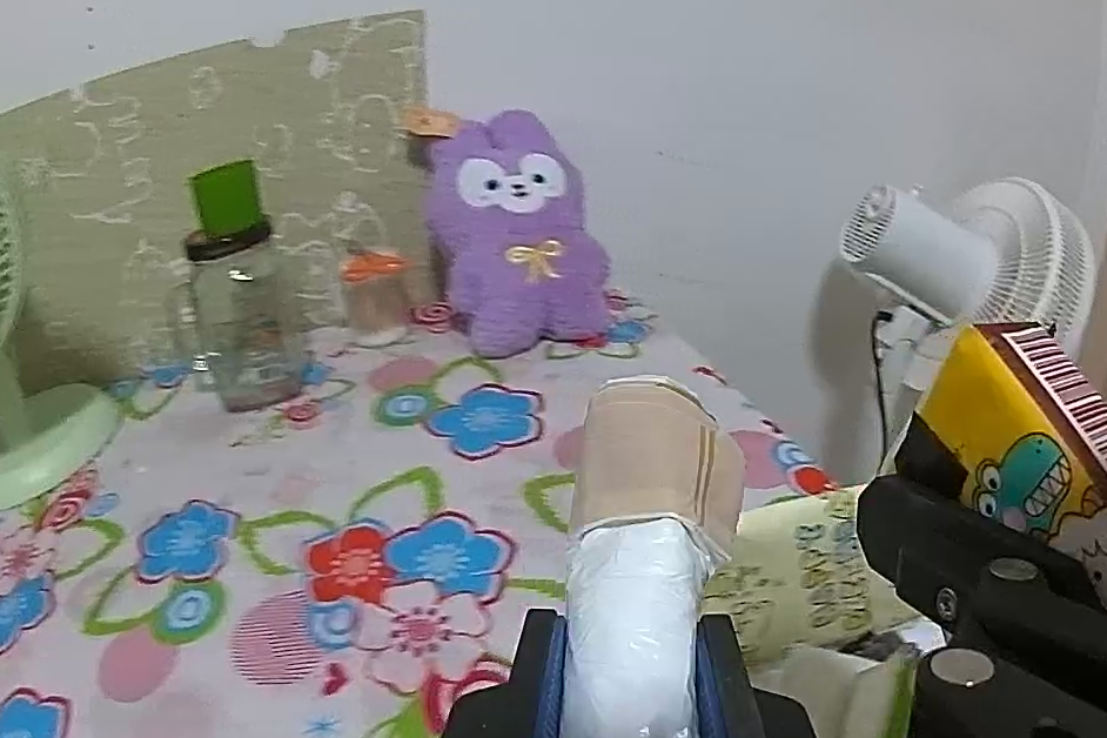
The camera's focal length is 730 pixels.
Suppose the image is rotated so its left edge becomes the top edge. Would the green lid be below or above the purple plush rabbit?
above
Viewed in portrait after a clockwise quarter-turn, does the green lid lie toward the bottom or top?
top
